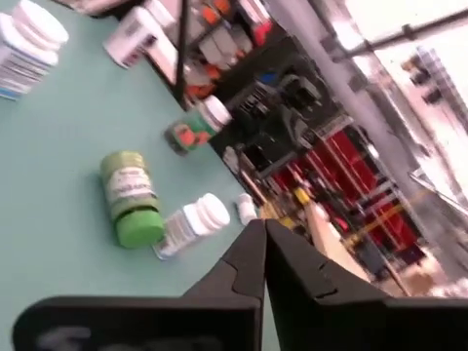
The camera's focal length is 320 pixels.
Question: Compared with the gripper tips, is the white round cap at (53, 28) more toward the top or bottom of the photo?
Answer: Top

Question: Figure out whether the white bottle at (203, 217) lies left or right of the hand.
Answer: left

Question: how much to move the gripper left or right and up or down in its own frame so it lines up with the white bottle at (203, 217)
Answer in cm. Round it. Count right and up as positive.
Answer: -4, -10

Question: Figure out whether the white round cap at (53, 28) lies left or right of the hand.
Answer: left

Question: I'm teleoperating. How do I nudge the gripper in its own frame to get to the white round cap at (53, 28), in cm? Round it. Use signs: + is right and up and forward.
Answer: -17, 8, 21

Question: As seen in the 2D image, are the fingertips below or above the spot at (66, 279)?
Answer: Above

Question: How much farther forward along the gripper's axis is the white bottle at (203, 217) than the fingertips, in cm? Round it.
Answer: 21

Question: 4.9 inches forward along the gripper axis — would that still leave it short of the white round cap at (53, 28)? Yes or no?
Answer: Yes

